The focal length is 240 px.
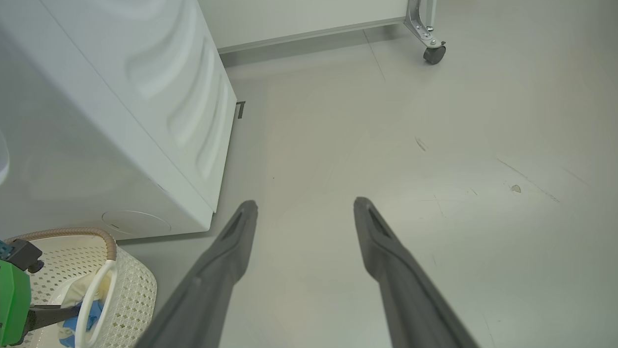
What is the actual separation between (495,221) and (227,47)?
0.84 metres

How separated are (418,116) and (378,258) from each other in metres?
0.61

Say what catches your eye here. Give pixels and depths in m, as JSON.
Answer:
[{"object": "washing machine", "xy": [139, 95], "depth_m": 0.315}, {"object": "basket", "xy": [133, 288], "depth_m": 0.357}, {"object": "cart", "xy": [434, 53], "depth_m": 0.702}]

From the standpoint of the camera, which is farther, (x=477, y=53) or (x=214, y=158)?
(x=477, y=53)

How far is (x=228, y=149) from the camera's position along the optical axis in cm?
59.8

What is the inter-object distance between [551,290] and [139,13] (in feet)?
2.37

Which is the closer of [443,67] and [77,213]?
[77,213]

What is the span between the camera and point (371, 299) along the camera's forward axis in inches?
14.70

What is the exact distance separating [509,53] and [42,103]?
104.8 cm

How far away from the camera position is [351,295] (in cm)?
38.1

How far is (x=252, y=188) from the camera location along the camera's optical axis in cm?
54.0

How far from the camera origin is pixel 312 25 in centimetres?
74.1

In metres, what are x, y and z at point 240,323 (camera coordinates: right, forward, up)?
(-0.108, 0.378, -0.236)

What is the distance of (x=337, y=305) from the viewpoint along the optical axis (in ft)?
1.23

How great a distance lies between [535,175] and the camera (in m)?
0.47

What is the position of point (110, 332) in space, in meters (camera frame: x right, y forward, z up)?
(-0.261, 0.303, -0.209)

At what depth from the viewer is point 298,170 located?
555mm

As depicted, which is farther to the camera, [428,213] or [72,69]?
[428,213]
